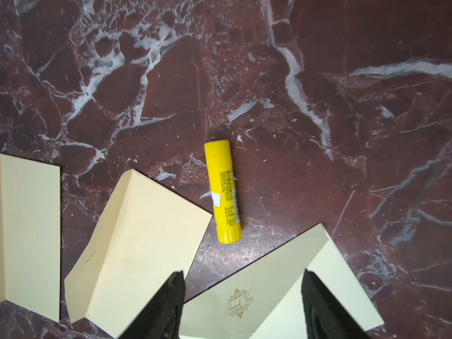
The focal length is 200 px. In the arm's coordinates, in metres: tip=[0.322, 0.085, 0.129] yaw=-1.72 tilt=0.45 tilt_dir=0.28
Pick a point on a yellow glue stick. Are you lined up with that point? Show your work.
Yellow glue stick: at (218, 149)
Going straight down, the gripper lands at: (264, 213)
Offset right in the image ≈ -0.044 m
Offset up in the image ≈ 0.062 m
Image right, in the arm's axes = (cos(yaw), sin(yaw)) = (cos(-1.72), sin(-1.72)) = (-0.149, -0.989)
Image up, in the arm's axes = (-sin(yaw), cos(yaw)) = (0.989, -0.149)
Move = offset right × image right + offset up × image up = -0.044 × (-0.149, -0.989) + 0.062 × (0.989, -0.149) = (0.068, 0.034) m
Goal = tip + move = (0.322, 0.085) + (0.068, 0.034) = (0.390, 0.119) m
Distance to move = √(0.068² + 0.034²) = 0.076 m
Lined up (within 0.02 m)? 0.076 ≥ 0.02, so no
